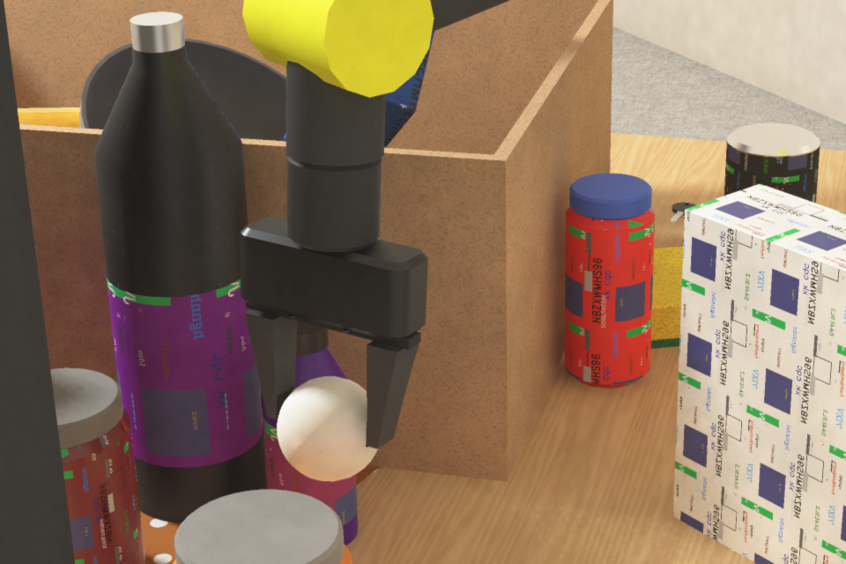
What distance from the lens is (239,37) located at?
1.459 meters

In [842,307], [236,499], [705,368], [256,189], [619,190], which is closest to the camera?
[236,499]

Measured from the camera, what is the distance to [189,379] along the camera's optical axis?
1027mm

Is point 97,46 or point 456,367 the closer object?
point 456,367

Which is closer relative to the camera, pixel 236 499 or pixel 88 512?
pixel 236 499

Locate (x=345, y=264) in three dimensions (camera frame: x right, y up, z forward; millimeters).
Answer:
(-40, 9, 867)

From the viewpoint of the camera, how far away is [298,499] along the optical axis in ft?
2.650

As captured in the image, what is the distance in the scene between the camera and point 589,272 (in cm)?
118.3

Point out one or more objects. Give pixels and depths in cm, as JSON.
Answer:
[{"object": "jar", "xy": [609, 279], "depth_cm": 118.0}, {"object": "key", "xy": [679, 211], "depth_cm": 152.4}]

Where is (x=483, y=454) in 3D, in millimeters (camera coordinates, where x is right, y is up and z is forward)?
(39, -111, 1101)

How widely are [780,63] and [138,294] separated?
380.0 cm

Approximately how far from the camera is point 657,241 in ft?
4.816

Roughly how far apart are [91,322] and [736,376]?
43.3 cm

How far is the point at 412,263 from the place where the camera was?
86.1 centimetres

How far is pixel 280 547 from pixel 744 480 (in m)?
0.340

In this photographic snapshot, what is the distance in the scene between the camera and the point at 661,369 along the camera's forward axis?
124.6 cm

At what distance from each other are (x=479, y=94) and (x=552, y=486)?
43.6 cm

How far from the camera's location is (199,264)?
100.1 cm
